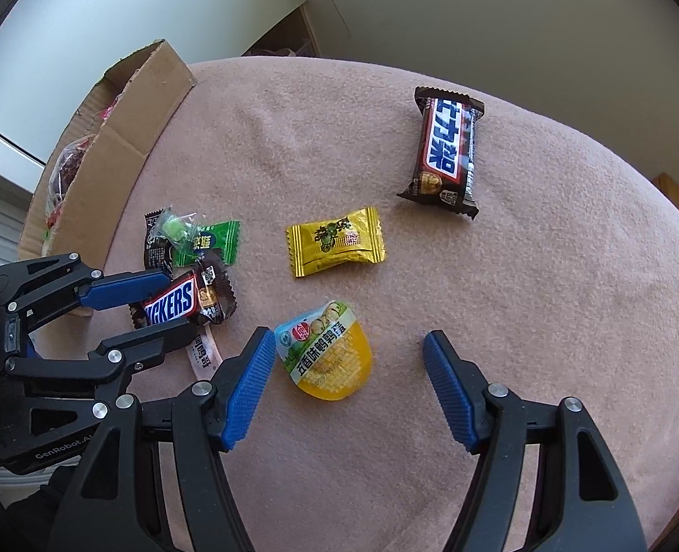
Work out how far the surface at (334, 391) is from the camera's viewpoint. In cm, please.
11.1
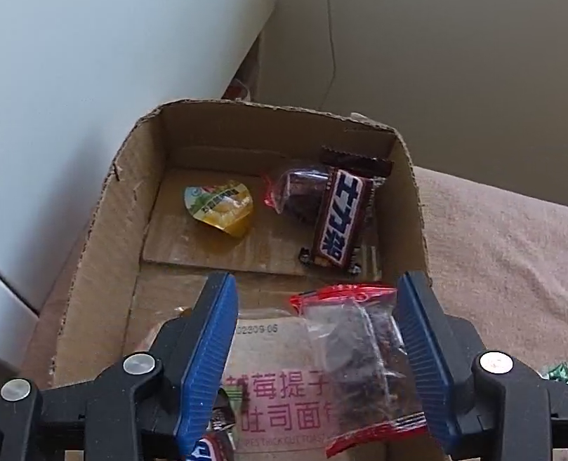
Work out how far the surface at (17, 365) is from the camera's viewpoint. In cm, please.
21.5
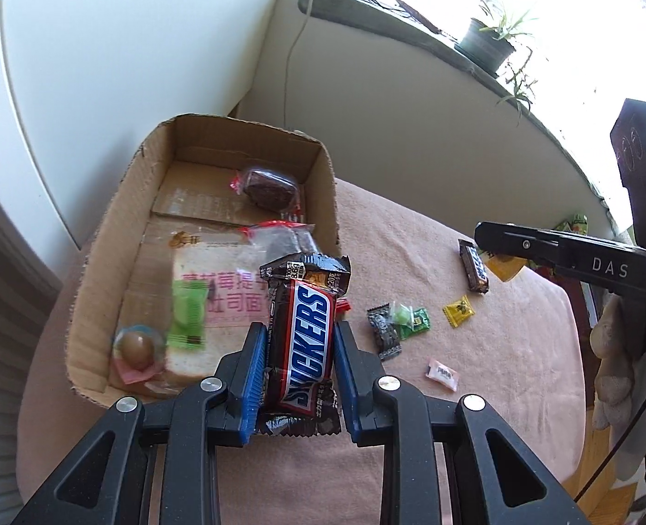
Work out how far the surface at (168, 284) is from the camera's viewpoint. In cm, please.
20.8
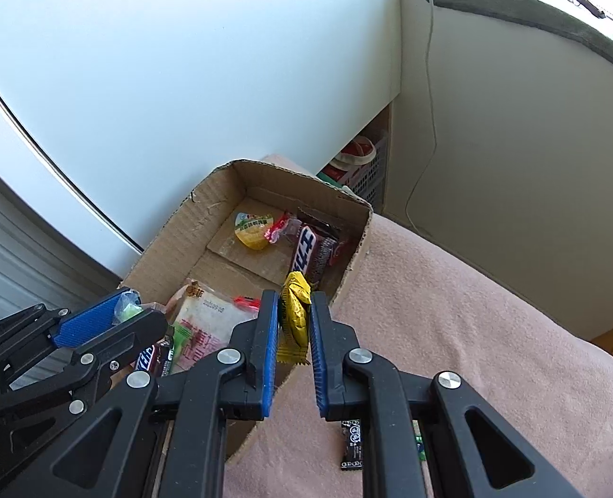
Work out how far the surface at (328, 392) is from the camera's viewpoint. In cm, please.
7.3
